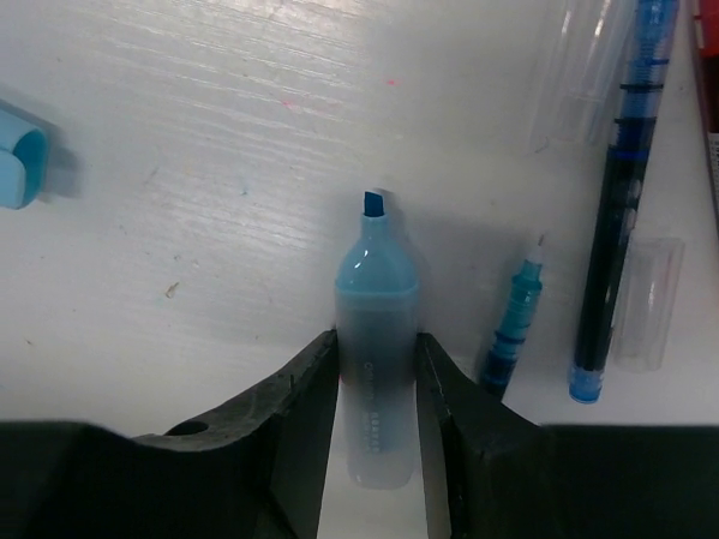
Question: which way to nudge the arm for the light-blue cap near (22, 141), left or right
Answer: Left

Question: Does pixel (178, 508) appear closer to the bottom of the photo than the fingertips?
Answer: Yes

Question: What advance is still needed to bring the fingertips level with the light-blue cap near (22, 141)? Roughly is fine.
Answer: 2 centimeters

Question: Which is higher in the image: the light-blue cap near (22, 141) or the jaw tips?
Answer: The light-blue cap near (22, 141)

